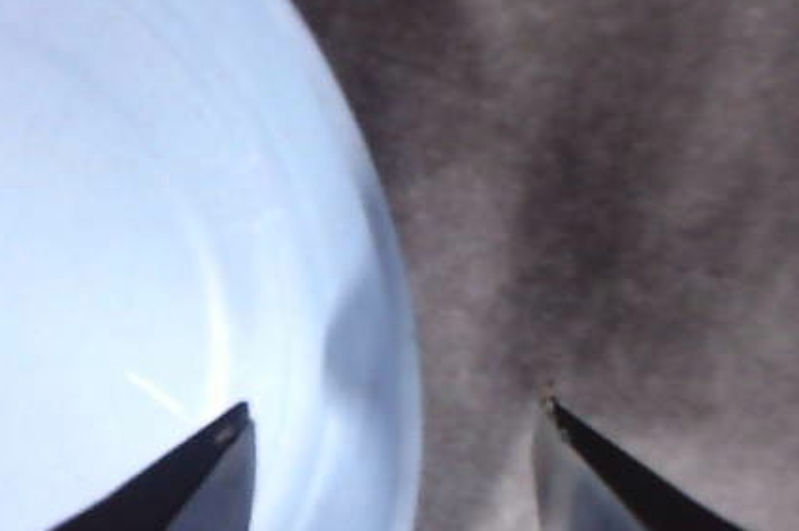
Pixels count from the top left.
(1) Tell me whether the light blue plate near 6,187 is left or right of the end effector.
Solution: Left.
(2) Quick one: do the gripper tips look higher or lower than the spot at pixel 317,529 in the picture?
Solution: Higher.
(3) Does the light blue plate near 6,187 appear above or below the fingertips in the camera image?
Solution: Above.
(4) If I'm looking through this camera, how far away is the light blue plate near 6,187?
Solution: About 0.160 m.
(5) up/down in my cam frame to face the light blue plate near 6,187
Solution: Up.
